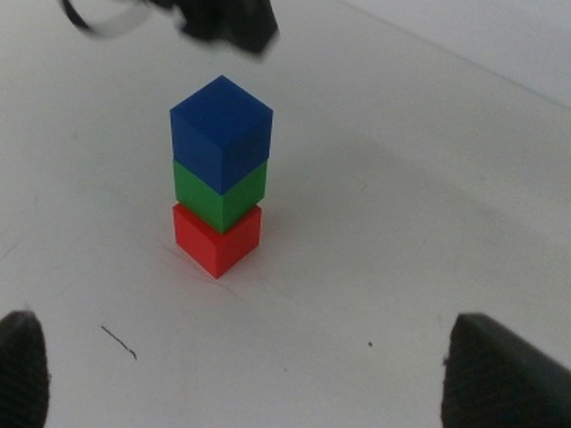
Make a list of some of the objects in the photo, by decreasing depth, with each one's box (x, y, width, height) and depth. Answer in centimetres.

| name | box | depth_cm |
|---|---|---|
| red cube | [174, 203, 88, 76] | 50.8 |
| green cube | [174, 160, 92, 72] | 47.8 |
| blue cube | [171, 76, 101, 118] | 43.0 |

